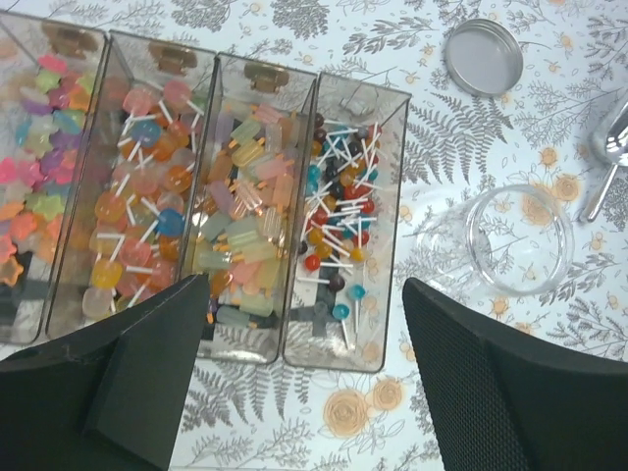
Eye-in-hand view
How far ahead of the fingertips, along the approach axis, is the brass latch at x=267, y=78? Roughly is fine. approx. 227 mm
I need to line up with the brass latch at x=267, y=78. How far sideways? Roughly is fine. left 33 mm
